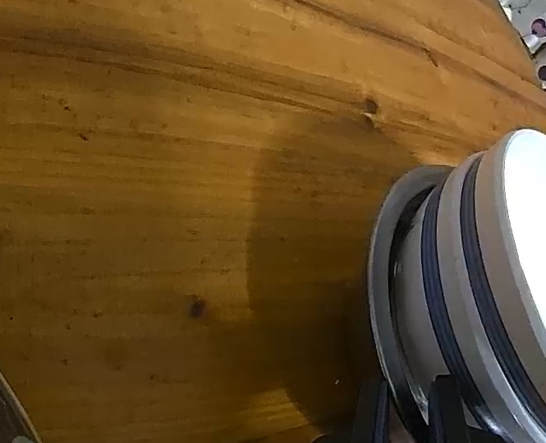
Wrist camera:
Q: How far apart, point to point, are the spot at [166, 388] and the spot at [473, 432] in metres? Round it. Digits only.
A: 0.08
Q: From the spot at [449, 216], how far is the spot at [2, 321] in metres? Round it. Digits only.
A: 0.12
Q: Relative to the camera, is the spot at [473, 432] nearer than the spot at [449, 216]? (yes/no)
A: yes
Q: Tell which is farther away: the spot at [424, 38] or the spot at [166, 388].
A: spot at [424, 38]
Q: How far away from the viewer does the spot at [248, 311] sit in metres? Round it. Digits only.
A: 0.16
